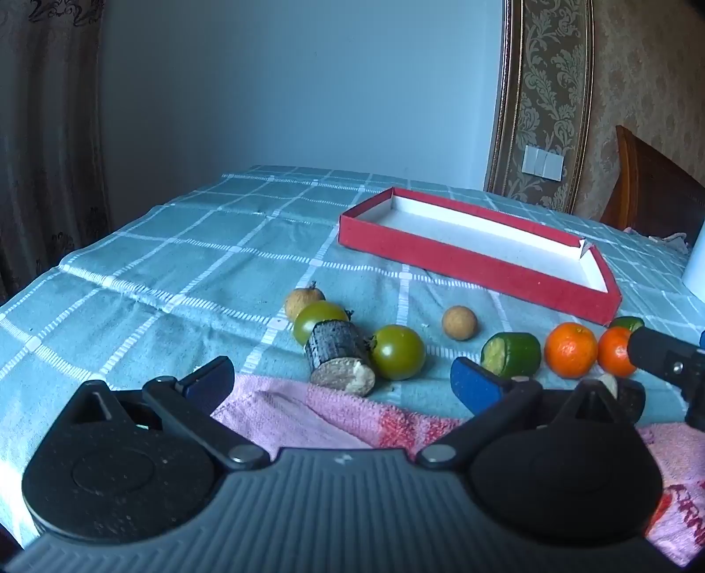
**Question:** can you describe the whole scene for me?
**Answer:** a black two-fingered gripper is in front of a surface covered with a blue-green checked cloth, with a pink towel along the near side. round green and orange items, small brown balls and some cut dark pieces are spread out in front of a shallow red box with a white inside. behind that there's a plain wall, a curtain on the left and patterned wallpaper on the right.

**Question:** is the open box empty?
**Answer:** yes, it looks empty

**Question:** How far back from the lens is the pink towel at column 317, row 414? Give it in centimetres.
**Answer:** approx. 14.8 cm

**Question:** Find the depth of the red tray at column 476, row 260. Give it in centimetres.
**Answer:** approx. 29.3 cm

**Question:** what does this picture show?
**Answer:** a robot gripper facing a bunch of fruit and vegetable-like items and an open red box on a checked cloth.

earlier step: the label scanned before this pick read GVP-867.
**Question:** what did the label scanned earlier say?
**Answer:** GVP-867

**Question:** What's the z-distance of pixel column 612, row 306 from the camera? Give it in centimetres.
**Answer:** approx. 24.2 cm

